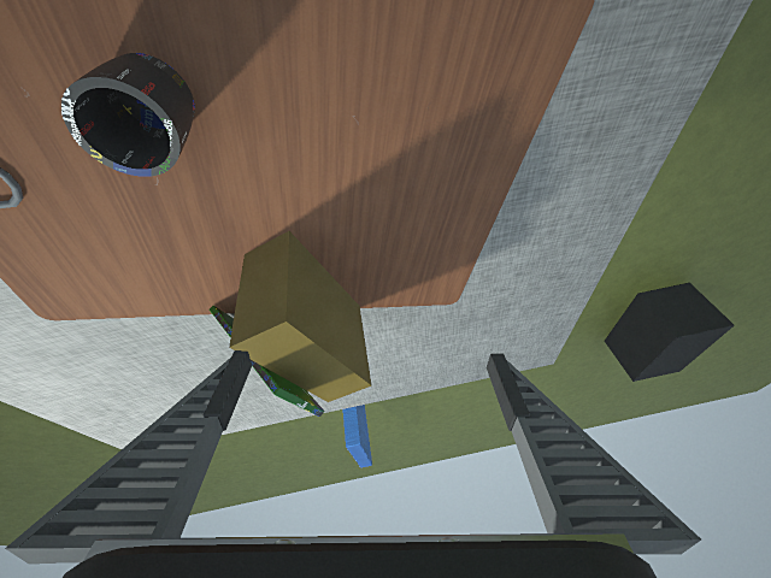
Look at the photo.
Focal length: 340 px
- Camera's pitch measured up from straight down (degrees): 49
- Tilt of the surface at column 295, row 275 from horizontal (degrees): 90
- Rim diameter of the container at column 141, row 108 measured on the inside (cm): 3.7
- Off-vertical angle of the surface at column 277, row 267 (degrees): 0
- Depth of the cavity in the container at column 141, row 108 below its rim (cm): 4.4
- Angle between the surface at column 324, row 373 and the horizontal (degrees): 0
